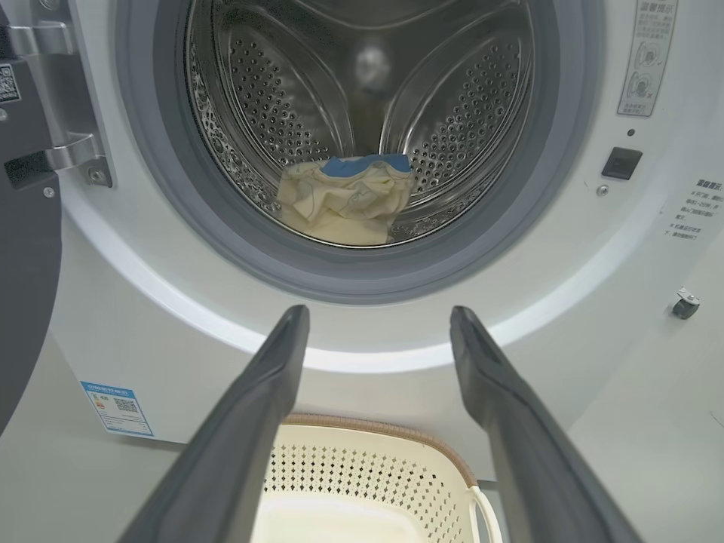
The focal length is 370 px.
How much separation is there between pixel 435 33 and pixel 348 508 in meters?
0.625

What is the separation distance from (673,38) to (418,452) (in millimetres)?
440

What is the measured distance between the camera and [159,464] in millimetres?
512

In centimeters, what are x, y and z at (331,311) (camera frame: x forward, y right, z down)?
(36.9, -3.0, 4.1)

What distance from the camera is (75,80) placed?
252 mm

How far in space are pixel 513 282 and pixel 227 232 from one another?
0.258 meters

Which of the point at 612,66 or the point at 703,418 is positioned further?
the point at 703,418

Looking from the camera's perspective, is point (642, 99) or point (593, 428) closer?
point (642, 99)

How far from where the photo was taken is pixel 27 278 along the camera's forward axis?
25.2 centimetres

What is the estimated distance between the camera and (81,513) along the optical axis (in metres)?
0.455

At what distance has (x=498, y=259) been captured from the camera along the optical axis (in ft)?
1.030

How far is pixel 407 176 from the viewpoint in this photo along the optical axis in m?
0.503

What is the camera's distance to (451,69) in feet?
1.551

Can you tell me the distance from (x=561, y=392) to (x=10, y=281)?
18.84 inches

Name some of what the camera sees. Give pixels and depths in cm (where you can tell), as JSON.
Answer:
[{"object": "steel drum", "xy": [469, 114]}, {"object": "clothes", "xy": [345, 199], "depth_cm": 44.4}, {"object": "washing machine door", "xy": [9, 301], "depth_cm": 24.3}, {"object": "grey gasket", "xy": [198, 227], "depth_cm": 31.9}]

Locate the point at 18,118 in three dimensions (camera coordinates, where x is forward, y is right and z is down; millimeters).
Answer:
(222, -212, -94)

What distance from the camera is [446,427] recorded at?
0.432 m

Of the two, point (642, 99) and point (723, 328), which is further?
point (723, 328)
